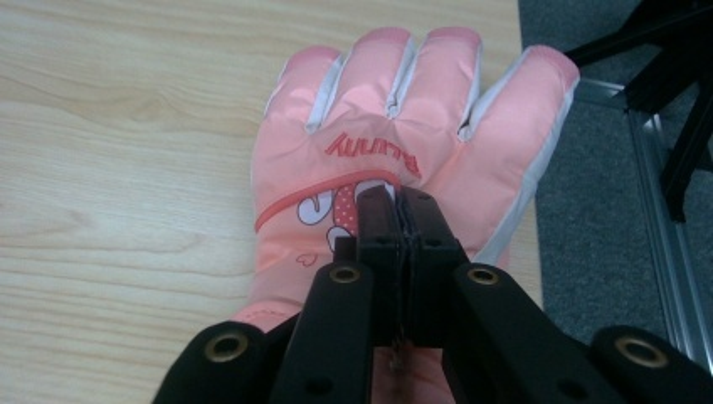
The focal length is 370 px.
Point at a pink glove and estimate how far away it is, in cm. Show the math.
Position in the image: (379, 118)
Edges: (252, 165), (529, 198)
Span in pixels = √((529 − 252)² + (198 − 165)²) = 279 px
Real span ≈ 10.2 cm
Depth = focal length × real span / span in pixels = 370 × 10.2 / 279 = 13.5 cm
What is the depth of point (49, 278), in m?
0.137
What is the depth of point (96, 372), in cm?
12.5
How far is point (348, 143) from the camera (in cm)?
13.7
